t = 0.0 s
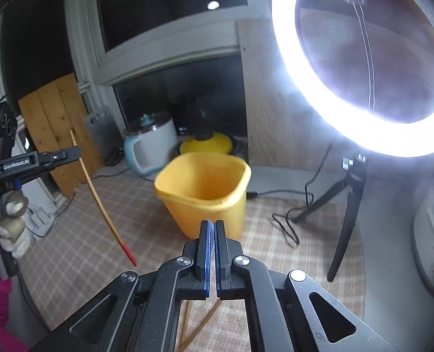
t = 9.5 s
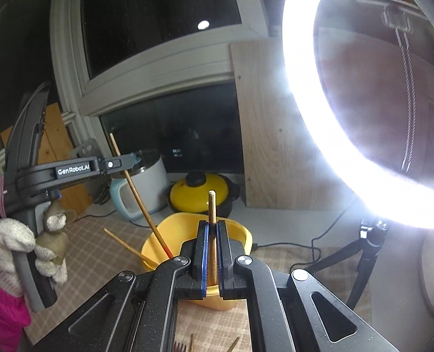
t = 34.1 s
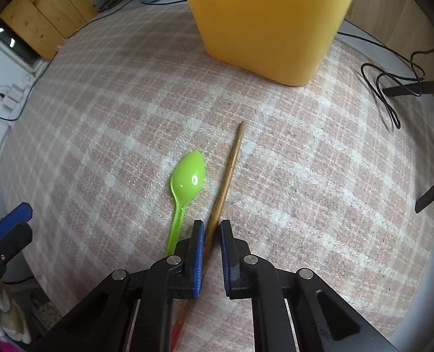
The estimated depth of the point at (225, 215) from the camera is 12.4 cm.
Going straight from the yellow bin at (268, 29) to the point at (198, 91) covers 8.3 cm.
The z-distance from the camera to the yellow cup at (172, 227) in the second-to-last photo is 27.7 cm.
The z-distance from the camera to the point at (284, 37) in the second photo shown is 12.1 cm.
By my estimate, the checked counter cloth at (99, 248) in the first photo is 33.8 cm from the camera.
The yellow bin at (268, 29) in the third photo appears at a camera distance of 8.7 cm.
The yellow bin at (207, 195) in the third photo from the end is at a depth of 36.3 cm.
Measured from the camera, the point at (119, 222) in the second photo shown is 48.8 cm away.
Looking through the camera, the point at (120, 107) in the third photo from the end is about 69.5 cm away.
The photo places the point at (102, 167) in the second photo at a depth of 15.8 cm.
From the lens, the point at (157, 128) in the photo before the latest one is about 57.0 cm away.
